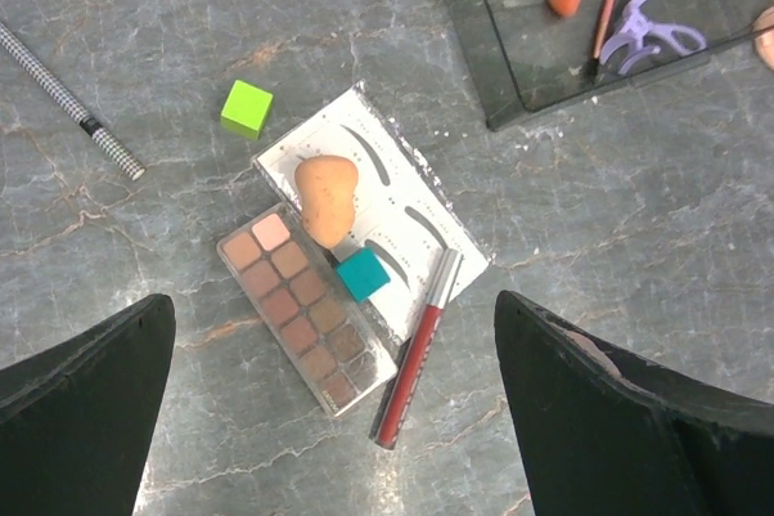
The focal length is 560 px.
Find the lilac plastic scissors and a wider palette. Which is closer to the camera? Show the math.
Lilac plastic scissors: pixel (638, 27), depth ~ 40.3 cm
Wider palette: pixel (275, 260), depth ~ 34.5 cm
Compare the depths: 34.5 < 40.3
Closer to the camera: wider palette
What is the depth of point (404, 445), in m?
0.353
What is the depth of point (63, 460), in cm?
8.9
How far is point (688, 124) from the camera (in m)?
0.431
